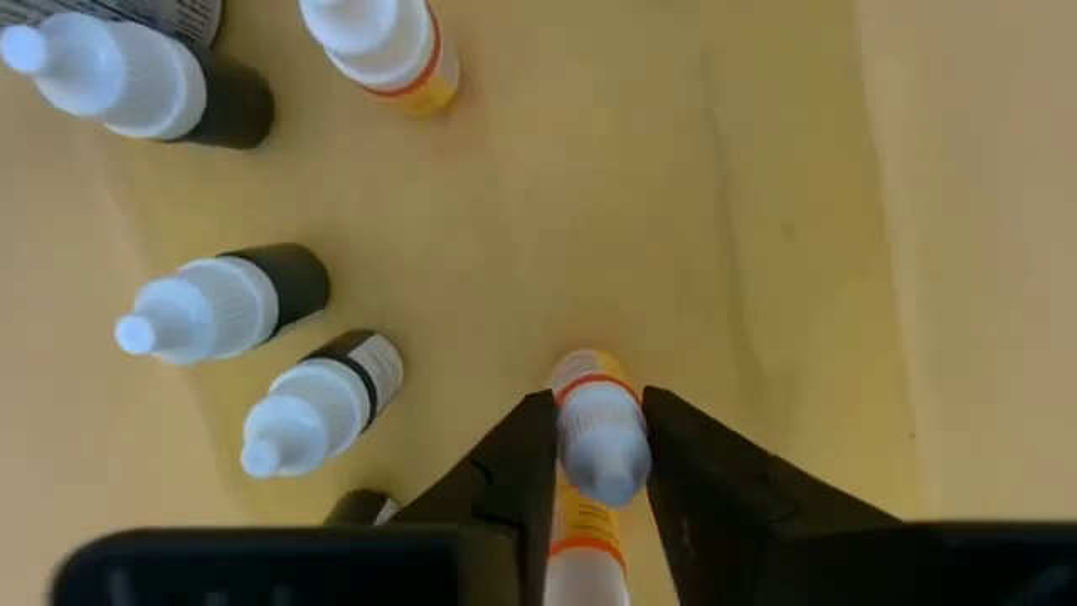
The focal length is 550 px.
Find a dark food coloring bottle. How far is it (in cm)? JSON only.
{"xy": [233, 297], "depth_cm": 8.9}
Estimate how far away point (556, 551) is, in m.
0.10
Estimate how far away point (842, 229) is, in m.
0.12
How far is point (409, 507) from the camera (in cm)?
6.3
